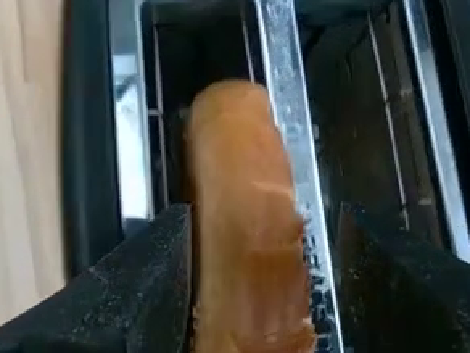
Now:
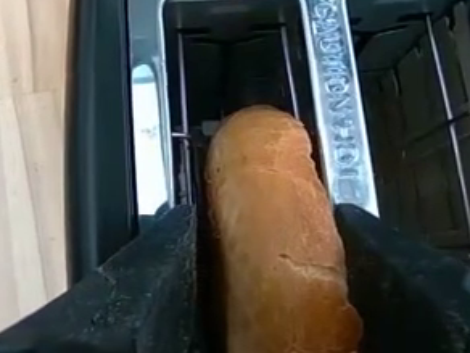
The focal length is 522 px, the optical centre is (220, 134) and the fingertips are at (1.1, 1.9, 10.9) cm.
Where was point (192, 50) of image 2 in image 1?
[166, 41]
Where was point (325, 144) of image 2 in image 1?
[275, 120]
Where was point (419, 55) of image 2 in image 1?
[365, 44]
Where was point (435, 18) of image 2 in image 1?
[375, 14]
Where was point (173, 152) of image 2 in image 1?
[149, 130]
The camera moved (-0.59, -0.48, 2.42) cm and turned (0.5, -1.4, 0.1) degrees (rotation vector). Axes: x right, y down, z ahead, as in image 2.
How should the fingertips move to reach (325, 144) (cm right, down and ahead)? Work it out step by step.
In image 1: (275, 120)
Lens distortion: small
With the camera's turn undone = (275, 120) rotated by (-0.5, 1.4, -0.1) degrees = (288, 124)
Disparity in x = 288 − 325 = -37 px
Pixels from centre = 288 − 220 = 68 px
Depth = (focal length × move right − pixels from centre × move ahead) / disparity = (522 × (-0.59) − 68 × 2.42) / (-37) = (-307.98 − 164.56) / (-37) = -472.54 / (-37) = 12.8 cm
Right of the camera = (x − centre x) × depth / focal length = (325 − 220) × 12.8 / 522 = 2.6 cm
Down from the camera = (y − centre y) × depth / focal length = (144 − 134) × 12.8 / 522 = 0.2 cm
From the fingertips = (right, down, depth) − fingertips = (2.6, 0.2, 12.8) − (1.1, 1.9, 10.9) = (1.5, -1.7, 1.9) cm
If I closed now, would that point be between the fingertips? no
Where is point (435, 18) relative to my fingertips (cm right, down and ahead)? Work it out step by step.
In image 1: (375, 14)
Lens distortion: small
With the camera's turn undone = (375, 14) rotated by (-0.5, 1.4, -0.1) degrees = (388, 18)
Disparity in x = 388 − 435 = -47 px
Pixels from centre = 388 − 220 = 168 px
Depth = (focal length × move right − pixels from centre × move ahead) / disparity = (522 × (-0.59) − 168 × 2.42) / (-47) = (-307.98 − 406.56) / (-47) = -714.54 / (-47) = 15.2 cm
Right of the camera = (x − centre x) × depth / focal length = (435 − 220) × 15.2 / 522 = 6.3 cm
Down from the camera = (y − centre y) × depth / focal length = (18 − 134) × 15.2 / 522 = -3.4 cm
From the fingertips = (right, down, depth) − fingertips = (6.3, -3.4, 15.2) − (1.1, 1.9, 10.9) = (5.2, -5.3, 4.3) cm
If I closed now, would that point be between the fingertips? no
